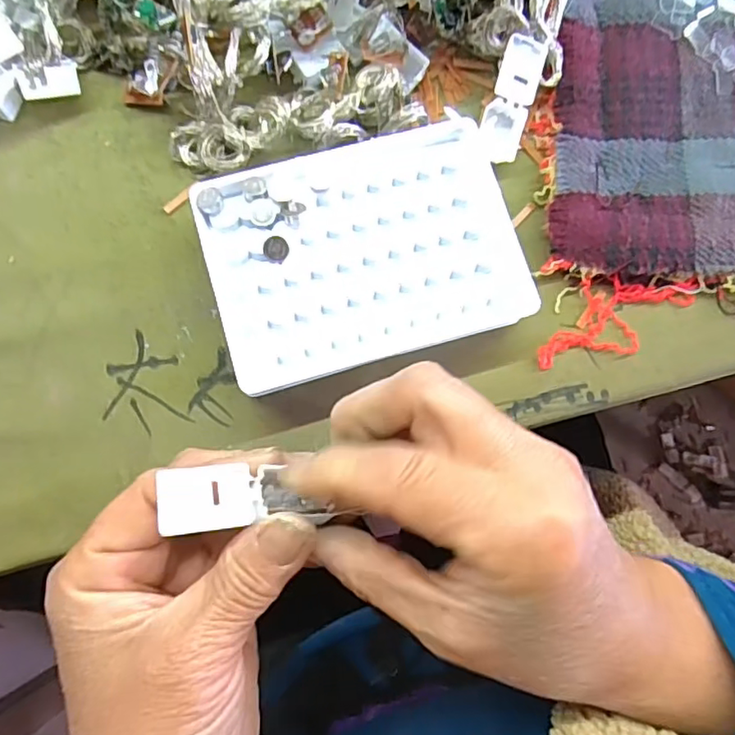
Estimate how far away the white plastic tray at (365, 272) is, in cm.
25.6
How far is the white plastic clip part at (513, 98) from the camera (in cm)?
27.9
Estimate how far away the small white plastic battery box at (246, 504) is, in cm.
18.6
